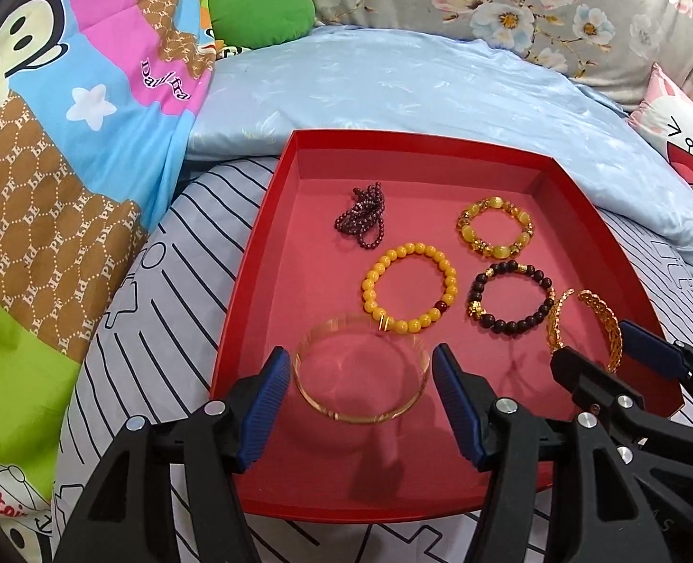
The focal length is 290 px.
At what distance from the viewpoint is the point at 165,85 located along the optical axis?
0.265 metres

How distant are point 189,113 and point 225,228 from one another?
0.555 ft

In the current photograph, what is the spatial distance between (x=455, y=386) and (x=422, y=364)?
0.062 meters

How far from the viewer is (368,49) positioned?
497 millimetres

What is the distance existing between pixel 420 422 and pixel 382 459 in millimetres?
27

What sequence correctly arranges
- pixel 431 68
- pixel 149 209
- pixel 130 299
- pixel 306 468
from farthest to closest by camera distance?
pixel 431 68 > pixel 149 209 > pixel 130 299 > pixel 306 468

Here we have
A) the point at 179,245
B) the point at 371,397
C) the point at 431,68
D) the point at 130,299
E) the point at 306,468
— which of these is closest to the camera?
the point at 306,468

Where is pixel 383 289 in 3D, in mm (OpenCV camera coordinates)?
(23, 5, 177)

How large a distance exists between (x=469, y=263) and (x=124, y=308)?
0.248m

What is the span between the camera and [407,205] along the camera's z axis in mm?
223

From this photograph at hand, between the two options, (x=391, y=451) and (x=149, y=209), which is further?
(x=149, y=209)

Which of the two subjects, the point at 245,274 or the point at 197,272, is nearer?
the point at 245,274

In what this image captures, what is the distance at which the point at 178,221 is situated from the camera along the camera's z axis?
21.4 cm

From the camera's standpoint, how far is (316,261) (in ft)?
0.623

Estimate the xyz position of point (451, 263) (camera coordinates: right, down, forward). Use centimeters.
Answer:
(7.1, -1.2, 19.0)

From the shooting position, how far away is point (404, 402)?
13.6cm

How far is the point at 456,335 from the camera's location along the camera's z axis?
0.158 metres

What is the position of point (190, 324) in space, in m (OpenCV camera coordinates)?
(-0.096, 0.027, 0.160)

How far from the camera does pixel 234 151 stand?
9.92 inches

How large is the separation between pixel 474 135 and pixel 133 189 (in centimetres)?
33.5

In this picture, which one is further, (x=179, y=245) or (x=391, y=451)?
(x=179, y=245)

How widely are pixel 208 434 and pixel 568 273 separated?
9.79 inches

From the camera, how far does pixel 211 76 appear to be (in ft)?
1.091
